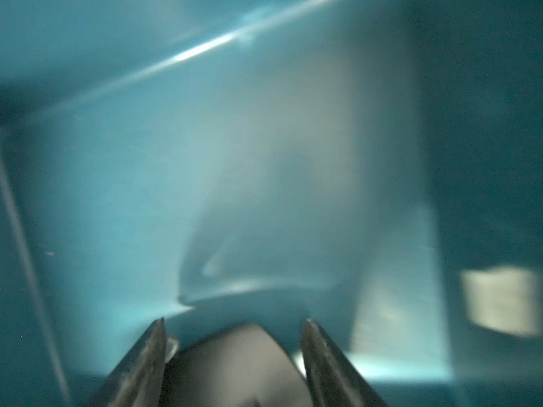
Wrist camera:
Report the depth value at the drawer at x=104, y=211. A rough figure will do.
0.10 m

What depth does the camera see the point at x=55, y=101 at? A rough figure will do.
0.09 m

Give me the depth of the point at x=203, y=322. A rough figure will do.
0.12 m

